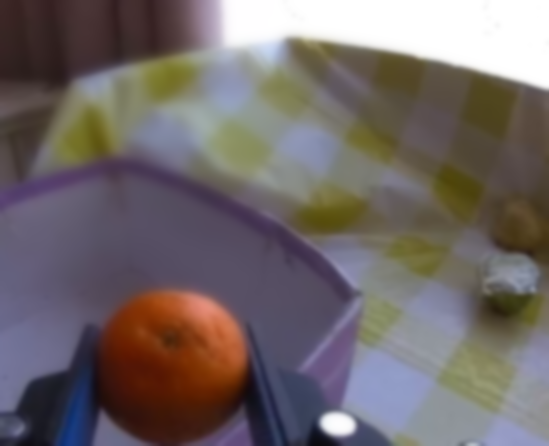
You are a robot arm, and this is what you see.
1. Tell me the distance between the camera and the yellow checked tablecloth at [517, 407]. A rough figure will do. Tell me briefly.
About 302 mm.
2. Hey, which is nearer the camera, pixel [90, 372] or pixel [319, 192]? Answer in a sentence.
Pixel [90, 372] is nearer the lens.
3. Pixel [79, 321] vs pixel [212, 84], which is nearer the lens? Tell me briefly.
Going with pixel [79, 321].
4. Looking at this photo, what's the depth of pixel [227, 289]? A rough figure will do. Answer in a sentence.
The depth is 330 mm.
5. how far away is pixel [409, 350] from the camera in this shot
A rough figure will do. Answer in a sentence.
The camera is 355 mm from pixel [409, 350].
